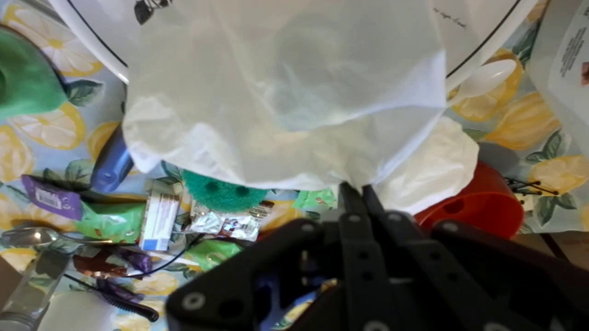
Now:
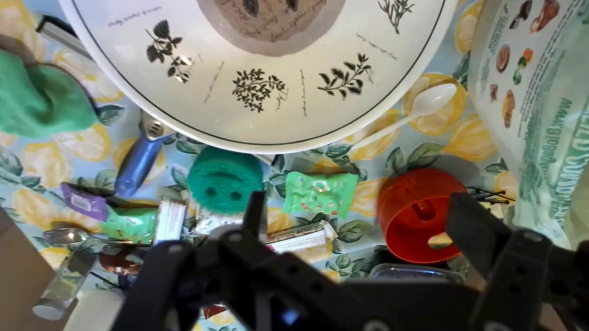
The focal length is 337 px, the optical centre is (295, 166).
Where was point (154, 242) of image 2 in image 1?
[141, 240]
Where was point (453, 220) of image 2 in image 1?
on the gripper
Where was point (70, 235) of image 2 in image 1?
[36, 235]
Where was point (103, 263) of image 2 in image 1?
[78, 267]
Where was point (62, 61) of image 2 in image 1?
[15, 21]
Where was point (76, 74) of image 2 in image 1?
[36, 39]
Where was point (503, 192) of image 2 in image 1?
[538, 182]
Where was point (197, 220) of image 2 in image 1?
[192, 217]
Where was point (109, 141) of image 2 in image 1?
[82, 126]
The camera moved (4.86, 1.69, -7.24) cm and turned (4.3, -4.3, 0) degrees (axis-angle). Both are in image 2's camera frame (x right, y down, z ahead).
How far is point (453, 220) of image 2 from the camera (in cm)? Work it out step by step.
In image 1: it moves with the camera, so can't triangulate
Depth ≈ 15.5 cm
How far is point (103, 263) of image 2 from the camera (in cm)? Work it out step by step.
In image 1: (78, 267)
Lens distortion: small
Corrected for the turn = (78, 267) rotated by (-4.3, 4.3, 0) degrees = (107, 290)
Shift in y = 290 − 263 = 27 px
Pixels from centre = 290 − 166 = 124 px
Depth = (focal length × move down − pixels from centre × move ahead) ÷ shift = (337 × 1.69 − 124 × (-7.24)) ÷ 27 = (569.53 − (-897.76)) ÷ 27 = 1467.29 ÷ 27 = 54.3 cm
